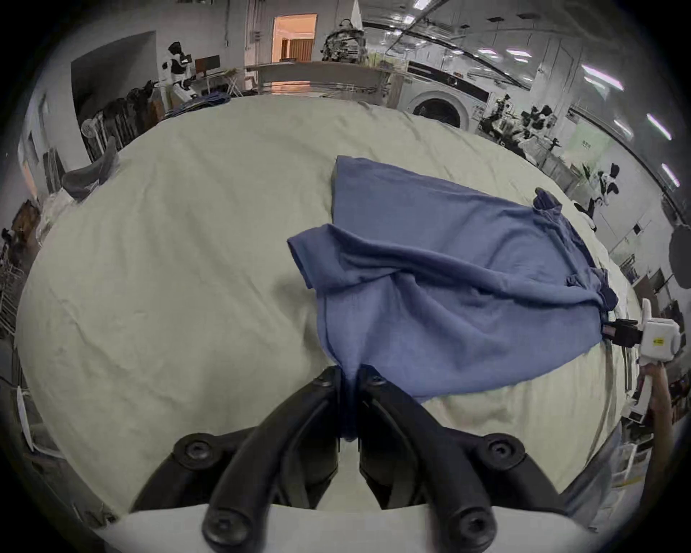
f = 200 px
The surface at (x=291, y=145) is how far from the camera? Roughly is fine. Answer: Approximately 28cm.
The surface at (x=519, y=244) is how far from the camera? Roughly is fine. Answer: Approximately 23cm.
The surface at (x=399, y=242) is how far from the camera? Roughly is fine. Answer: Approximately 20cm.
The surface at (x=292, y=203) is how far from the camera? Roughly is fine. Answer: Approximately 21cm.
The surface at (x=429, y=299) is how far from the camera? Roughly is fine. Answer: Approximately 17cm.
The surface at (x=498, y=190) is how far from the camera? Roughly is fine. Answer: Approximately 33cm.
